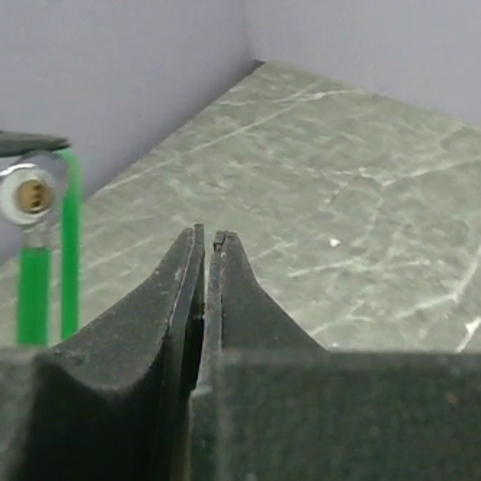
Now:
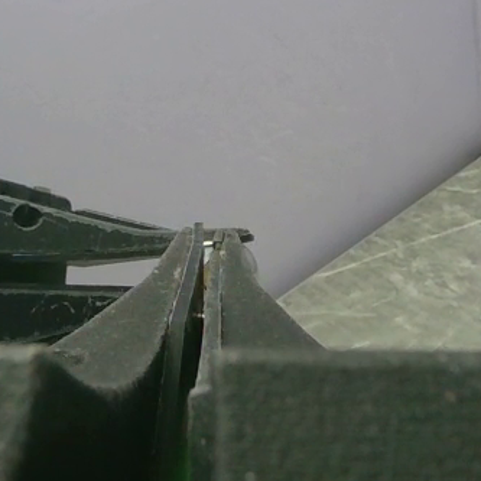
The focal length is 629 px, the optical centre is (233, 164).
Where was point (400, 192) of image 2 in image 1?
[178, 110]
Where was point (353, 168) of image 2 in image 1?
[130, 87]
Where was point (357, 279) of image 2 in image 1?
[139, 187]
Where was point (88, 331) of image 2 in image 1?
on the gripper
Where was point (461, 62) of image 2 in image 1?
out of view
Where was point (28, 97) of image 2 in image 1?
out of view
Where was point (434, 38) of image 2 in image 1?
out of view
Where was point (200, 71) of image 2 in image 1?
out of view
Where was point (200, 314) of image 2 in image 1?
on the gripper
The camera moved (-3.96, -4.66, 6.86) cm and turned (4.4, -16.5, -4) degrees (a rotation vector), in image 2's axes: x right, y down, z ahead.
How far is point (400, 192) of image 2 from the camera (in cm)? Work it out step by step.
Same point in image 1: (178, 110)
Lens distortion: small
Without the rotation = (178, 110) rotated by (-4.4, 16.5, 4) degrees = (363, 161)
Shift in x = 363 - 400 = -37 px
Pixels from centre = 363 - 233 = 130 px
Depth = (focal length * move right - pixels from centre * move ahead) / shift = (629 * (-3.96) - 130 * 6.86) / (-37) = (-2490.84 - 891.8) / (-37) = -3382.64 / (-37) = 91.4 cm
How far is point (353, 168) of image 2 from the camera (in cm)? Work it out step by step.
Same point in image 1: (130, 87)
Lens distortion: small
Without the rotation = (130, 87) rotated by (-4.4, 16.5, 4) degrees = (316, 136)
Shift in x = 316 - 353 = -37 px
Pixels from centre = 316 - 233 = 83 px
Depth = (focal length * move right - pixels from centre * move ahead) / shift = (629 * (-3.96) - 83 * 6.86) / (-37) = (-2490.84 - 569.38) / (-37) = -3060.22 / (-37) = 82.7 cm
